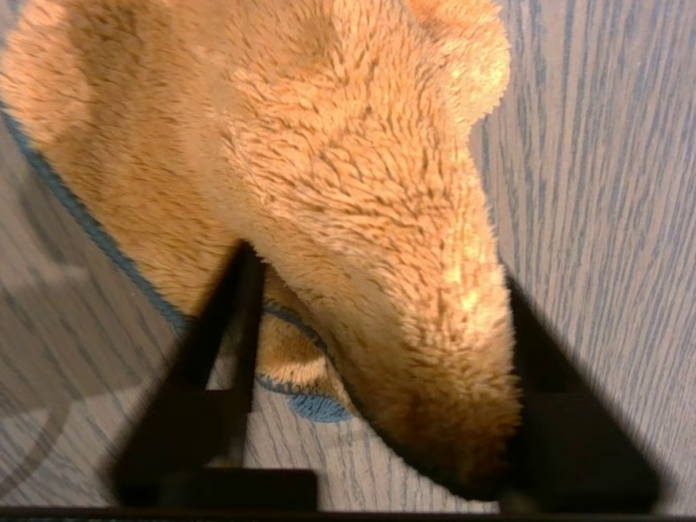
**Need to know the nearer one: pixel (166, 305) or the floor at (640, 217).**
pixel (166, 305)

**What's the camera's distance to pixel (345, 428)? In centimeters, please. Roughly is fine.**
19 cm

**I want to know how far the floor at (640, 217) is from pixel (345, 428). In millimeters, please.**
135 mm

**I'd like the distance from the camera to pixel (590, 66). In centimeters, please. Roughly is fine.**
14 cm

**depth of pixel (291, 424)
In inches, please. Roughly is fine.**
7 in

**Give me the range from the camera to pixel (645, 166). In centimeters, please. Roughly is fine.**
16 cm

